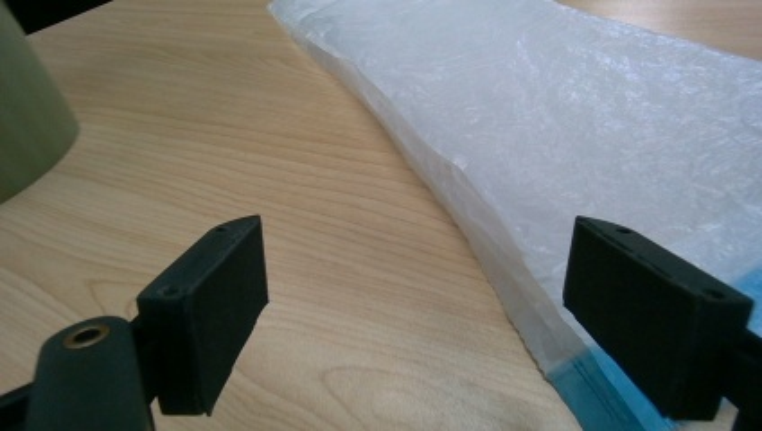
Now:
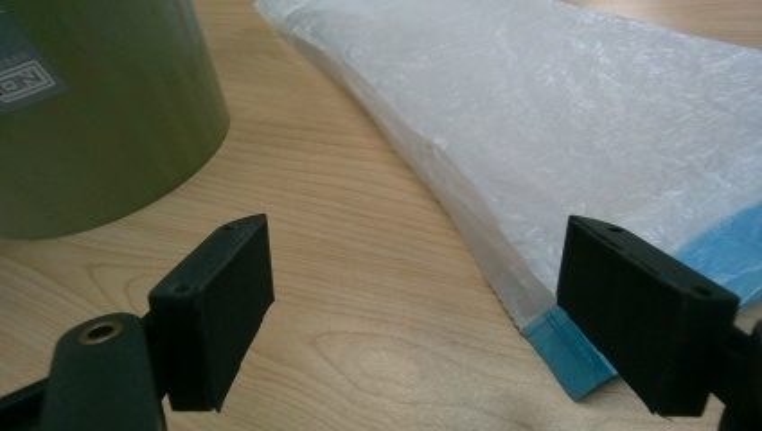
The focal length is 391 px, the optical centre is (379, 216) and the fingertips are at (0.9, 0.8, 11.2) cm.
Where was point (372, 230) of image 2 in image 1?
[386, 255]
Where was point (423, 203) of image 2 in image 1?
[440, 227]
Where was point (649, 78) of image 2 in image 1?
[680, 98]
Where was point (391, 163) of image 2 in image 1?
[407, 181]
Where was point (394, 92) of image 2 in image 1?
[411, 105]
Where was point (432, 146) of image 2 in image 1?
[450, 166]
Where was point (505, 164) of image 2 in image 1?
[528, 187]
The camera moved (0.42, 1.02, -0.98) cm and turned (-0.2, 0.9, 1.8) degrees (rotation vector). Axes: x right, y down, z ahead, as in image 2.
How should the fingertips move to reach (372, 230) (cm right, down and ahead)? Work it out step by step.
Same point in image 1: (386, 255)
Lens distortion: small
Without the rotation = (386, 255) rotated by (0.2, -0.9, -1.8) degrees = (381, 253)
Parallax in y = 253 - 230 = 23 px
Pixels from centre = 253 - 216 = 37 px
Depth = (focal length * move down - pixels from centre * move ahead) / parallax = (391 * 1.02 - 37 * (-0.98)) / 23 = (398.82 - (-36.26)) / 23 = 435.08 / 23 = 18.9 cm
Right of the camera = (x - centre x) * depth / focal length = (372 - 379) * 18.9 / 391 = -0.3 cm
Down from the camera = (y - centre y) * depth / focal length = (230 - 216) * 18.9 / 391 = 0.7 cm
From the fingertips = (right, down, depth) - fingertips = (-0.3, 0.7, 18.9) - (0.9, 0.8, 11.2) = (-1.2, -0.1, 7.7) cm
Would closing now pinch that exact spot? no
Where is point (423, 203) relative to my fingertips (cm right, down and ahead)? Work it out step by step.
Same point in image 1: (440, 227)
Lens distortion: small
Without the rotation = (440, 227) rotated by (0.2, -0.9, -1.8) degrees = (434, 224)
Parallax in y = 224 - 203 = 21 px
Pixels from centre = 224 - 216 = 8 px
Depth = (focal length * move down - pixels from centre * move ahead) / parallax = (391 * 1.02 - 8 * (-0.98)) / 21 = (398.82 - (-7.84)) / 21 = 406.66 / 21 = 19.4 cm
Right of the camera = (x - centre x) * depth / focal length = (423 - 379) * 19.4 / 391 = 2.2 cm
Down from the camera = (y - centre y) * depth / focal length = (203 - 216) * 19.4 / 391 = -0.6 cm
From the fingertips = (right, down, depth) - fingertips = (2.2, -0.6, 19.4) - (0.9, 0.8, 11.2) = (1.3, -1.4, 8.2) cm
Would closing now pinch that exact spot? no
